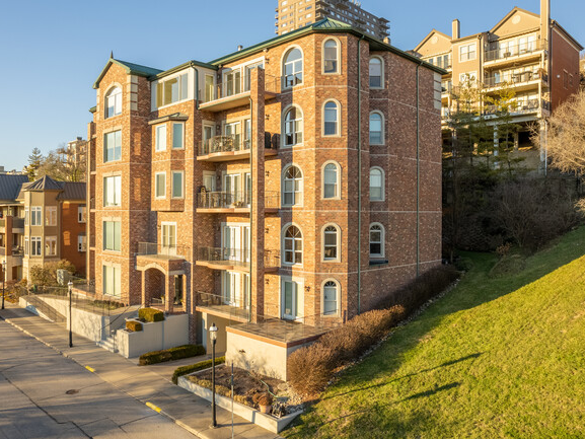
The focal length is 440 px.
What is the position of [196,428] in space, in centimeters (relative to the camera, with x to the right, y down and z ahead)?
(-341, 738, 1536)

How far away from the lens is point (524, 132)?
41.8 m

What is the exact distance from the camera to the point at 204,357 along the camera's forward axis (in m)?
23.1

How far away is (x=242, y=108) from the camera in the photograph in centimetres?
2405

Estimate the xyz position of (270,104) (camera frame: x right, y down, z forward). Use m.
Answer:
(-1.15, -5.89, 22.46)

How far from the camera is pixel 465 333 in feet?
58.2

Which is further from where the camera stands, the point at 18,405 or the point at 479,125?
the point at 479,125

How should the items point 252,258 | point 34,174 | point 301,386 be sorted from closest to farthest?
point 301,386
point 252,258
point 34,174

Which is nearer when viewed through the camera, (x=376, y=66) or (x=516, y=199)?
(x=376, y=66)

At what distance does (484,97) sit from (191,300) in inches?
1233

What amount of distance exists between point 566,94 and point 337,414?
40284 mm

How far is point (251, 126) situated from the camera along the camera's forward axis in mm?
21591

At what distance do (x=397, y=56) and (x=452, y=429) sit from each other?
18365 mm

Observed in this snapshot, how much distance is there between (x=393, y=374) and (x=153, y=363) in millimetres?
12170

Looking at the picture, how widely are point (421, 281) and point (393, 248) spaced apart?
2.62 m

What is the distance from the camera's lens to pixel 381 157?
75.4 feet

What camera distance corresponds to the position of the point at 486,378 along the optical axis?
14504 millimetres

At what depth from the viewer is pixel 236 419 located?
15.9 meters

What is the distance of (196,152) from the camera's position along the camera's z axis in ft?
80.7

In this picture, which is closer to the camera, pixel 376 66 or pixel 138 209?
pixel 376 66

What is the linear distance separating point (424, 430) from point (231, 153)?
1530cm

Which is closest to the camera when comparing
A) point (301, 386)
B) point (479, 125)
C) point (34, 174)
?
point (301, 386)

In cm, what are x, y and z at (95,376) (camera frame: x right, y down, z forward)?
(-926, 740, 2033)
